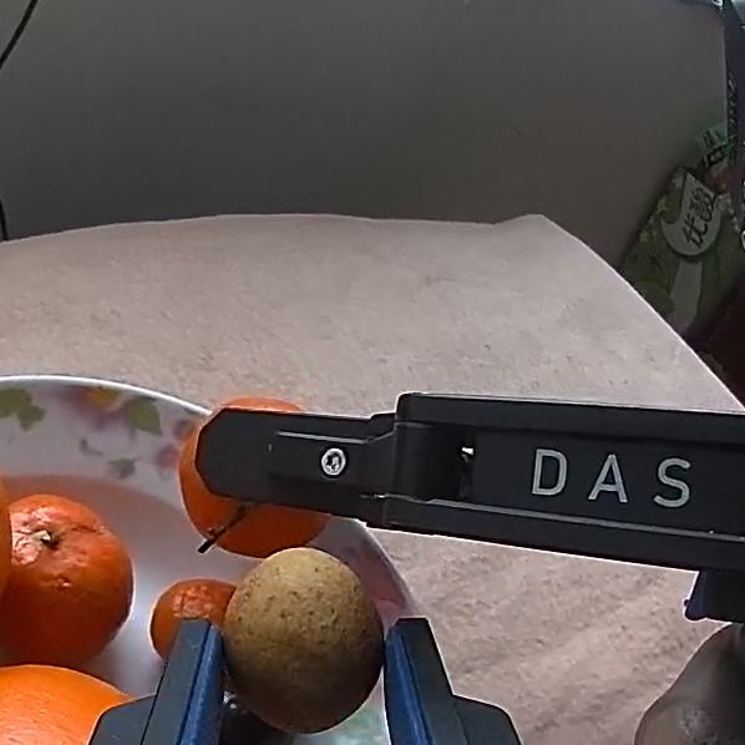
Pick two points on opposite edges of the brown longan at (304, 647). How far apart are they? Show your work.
Real size ≈ 3.1 cm
Opposite edges: (282, 550), (324, 730)
Apparent size = √((324 − 282)² + (730 − 550)²) = 185 px
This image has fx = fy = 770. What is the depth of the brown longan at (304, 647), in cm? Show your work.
Depth = focal length × real size / apparent size = 770 × 3.1 / 185 = 12.9 cm
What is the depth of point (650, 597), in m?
0.252
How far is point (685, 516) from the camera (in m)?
0.078
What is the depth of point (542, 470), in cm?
8.5
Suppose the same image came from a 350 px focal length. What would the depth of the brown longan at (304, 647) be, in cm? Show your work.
Depth = focal length × real size / apparent size = 350 × 3.1 / 185 = 5.9 cm
